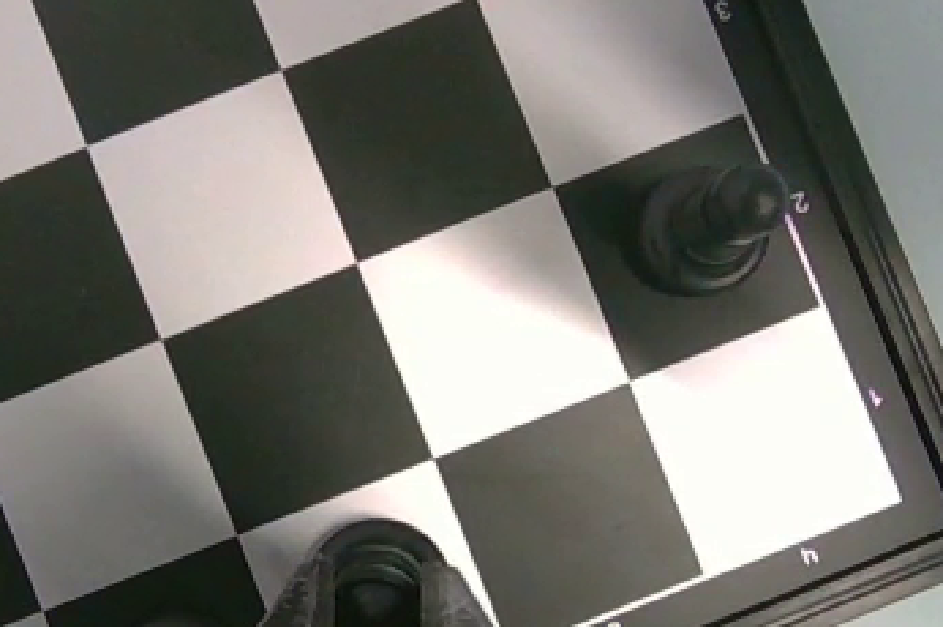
**Question:** What is the forward (approach-axis) distance from the jaw tips to the round-headed black pawn at pixel (707, 222)? Reply in plain English.
**Answer:** The approach-axis offset between the TCP and the round-headed black pawn at pixel (707, 222) is 47 millimetres.

**Question:** Looking at the gripper, is the round-headed black pawn at pixel (707, 222) off to its left or its right? Reply in plain English.
**Answer:** The side of the gripper that the round-headed black pawn at pixel (707, 222) is on is the right.

**Question:** from the fingertips, is the board at pixel (72, 192) under 100 millimetres away
Answer yes or no.
**Answer:** Yes

